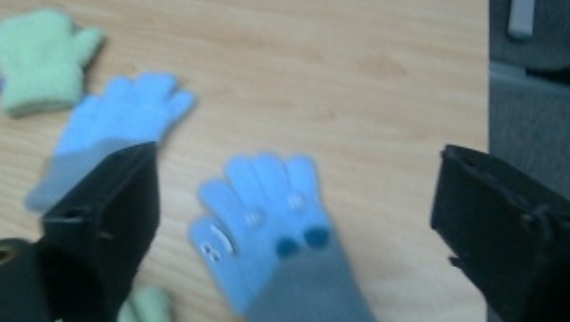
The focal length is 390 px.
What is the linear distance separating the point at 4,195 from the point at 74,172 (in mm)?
54

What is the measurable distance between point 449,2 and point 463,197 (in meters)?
0.349

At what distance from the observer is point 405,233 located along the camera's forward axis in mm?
238

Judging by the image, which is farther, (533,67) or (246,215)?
(533,67)

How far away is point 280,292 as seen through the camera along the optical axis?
0.665 ft

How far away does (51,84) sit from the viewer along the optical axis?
275mm

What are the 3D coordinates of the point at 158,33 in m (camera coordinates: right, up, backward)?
(-0.114, 0.116, -0.341)

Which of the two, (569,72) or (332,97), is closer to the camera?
(332,97)

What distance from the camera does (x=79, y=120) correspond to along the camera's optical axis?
0.272m

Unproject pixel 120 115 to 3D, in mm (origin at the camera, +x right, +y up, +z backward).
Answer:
(-117, 33, -269)

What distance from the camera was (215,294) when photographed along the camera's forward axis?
0.699 feet

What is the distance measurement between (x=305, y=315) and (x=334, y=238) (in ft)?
0.151

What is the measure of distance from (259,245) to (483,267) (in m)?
0.151

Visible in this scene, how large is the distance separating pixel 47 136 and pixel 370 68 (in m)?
0.253

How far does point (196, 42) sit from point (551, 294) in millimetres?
320

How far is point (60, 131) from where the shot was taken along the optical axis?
27.4cm

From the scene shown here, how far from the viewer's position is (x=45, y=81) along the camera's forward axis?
0.277 metres

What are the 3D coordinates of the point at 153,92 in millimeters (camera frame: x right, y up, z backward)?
(-98, 51, -283)

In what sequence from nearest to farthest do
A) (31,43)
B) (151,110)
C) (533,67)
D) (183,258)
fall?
1. (183,258)
2. (151,110)
3. (31,43)
4. (533,67)

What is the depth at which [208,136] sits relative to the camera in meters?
0.275

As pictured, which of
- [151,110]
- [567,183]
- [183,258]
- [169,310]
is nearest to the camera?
[169,310]

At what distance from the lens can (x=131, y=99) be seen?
0.280 meters
